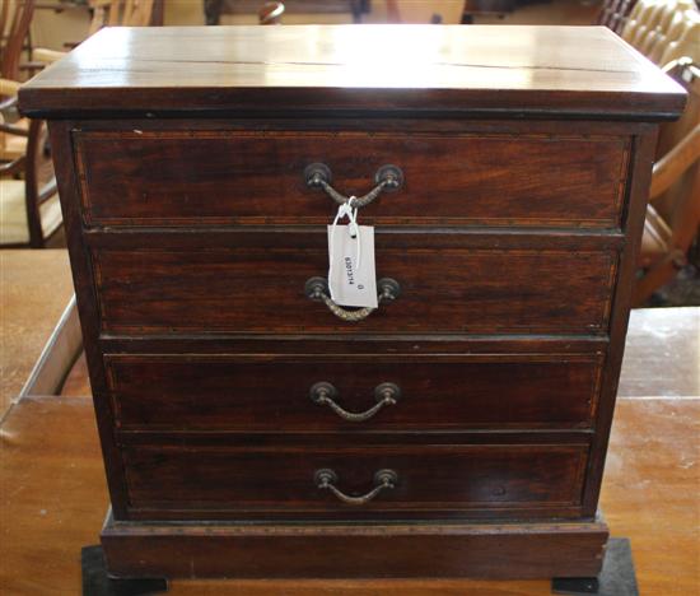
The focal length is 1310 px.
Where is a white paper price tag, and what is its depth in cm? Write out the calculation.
Position in the image: (351, 266)
Edge pixels: (348, 226), (355, 306)
Span in pixels = sqrt((355 - 348)**2 + (306 - 226)**2) = 80 px
Actual span ~ 5.8 cm
Depth = focal length * actual span / span in pixels = 1310 * 5.8 / 80 = 95.0 cm
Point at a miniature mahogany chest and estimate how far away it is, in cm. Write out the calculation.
Position in the image: (311, 372)
Edge pixels: (77, 275), (626, 311)
Span in pixels = sqrt((626 - 77)**2 + (311 - 275)**2) = 550 px
Actual span ~ 41.0 cm
Depth = focal length * actual span / span in pixels = 1310 * 41.0 / 550 = 97.7 cm
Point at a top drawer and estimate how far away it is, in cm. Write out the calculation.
Position in the image: (353, 164)
Edge pixels: (82, 176), (624, 176)
Span in pixels = 624 - 82 = 542 px
Actual span ~ 38.0 cm
Depth = focal length * actual span / span in pixels = 1310 * 38.0 / 542 = 91.8 cm
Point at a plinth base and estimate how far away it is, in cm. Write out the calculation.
Position in the image: (354, 550)
Edge pixels: (106, 550), (602, 550)
Span in pixels = 602 - 106 = 496 px
Actual span ~ 40.6 cm
Depth = focal length * actual span / span in pixels = 1310 * 40.6 / 496 = 107.2 cm
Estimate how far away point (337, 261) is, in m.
0.94
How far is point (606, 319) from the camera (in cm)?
97.1
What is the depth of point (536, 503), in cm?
106.0
